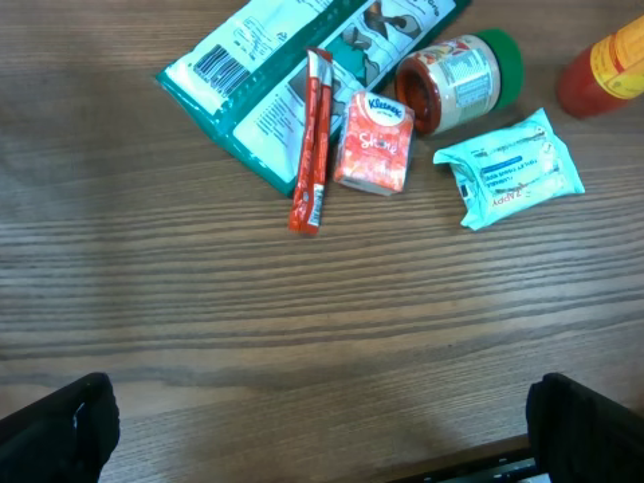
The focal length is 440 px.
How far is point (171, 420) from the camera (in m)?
0.317
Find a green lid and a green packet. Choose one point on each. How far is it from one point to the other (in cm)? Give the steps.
Green lid: at (495, 38), depth ≈ 34.2 cm
Green packet: at (236, 81), depth ≈ 34.5 cm
Difference in the image plane ≈ 20.8 cm
Depth difference = 34.5 - 34.2 = 0.3 cm
Straight-line distance = sqrt(difference in the image plane^2 + depth difference^2) = sqrt(20.8^2 + 0.3^2) = 20.8 cm
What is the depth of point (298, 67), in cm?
35.7
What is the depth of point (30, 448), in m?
0.069
